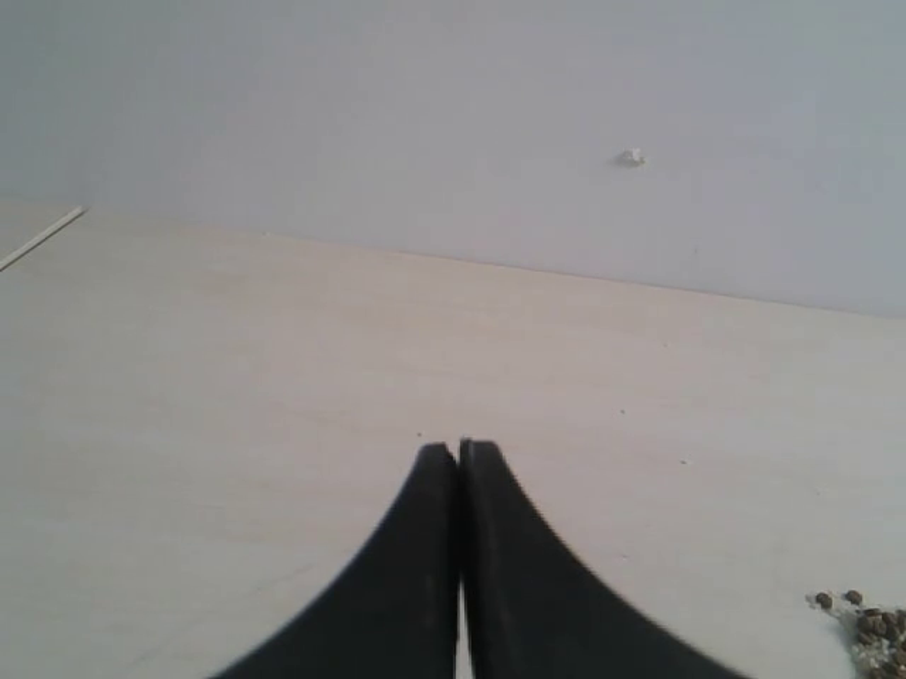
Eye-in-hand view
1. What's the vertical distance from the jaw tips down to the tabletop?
Around 0.204 m.
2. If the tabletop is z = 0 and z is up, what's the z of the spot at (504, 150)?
Around 0.120 m.
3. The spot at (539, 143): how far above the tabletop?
Around 0.131 m.
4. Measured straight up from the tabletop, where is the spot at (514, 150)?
Around 0.121 m.
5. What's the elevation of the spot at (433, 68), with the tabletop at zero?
Around 0.183 m.
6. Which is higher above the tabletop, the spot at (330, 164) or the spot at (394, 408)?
The spot at (330, 164).
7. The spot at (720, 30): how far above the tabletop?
Around 0.246 m.
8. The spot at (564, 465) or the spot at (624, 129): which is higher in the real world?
The spot at (624, 129).
